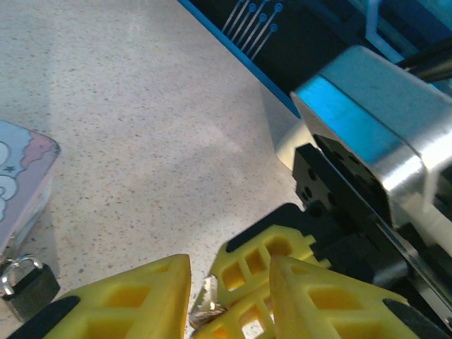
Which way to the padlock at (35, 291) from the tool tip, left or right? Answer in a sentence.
To center on the padlock at (35, 291), the arm must translate left.

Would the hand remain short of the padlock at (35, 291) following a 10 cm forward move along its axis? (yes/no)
no

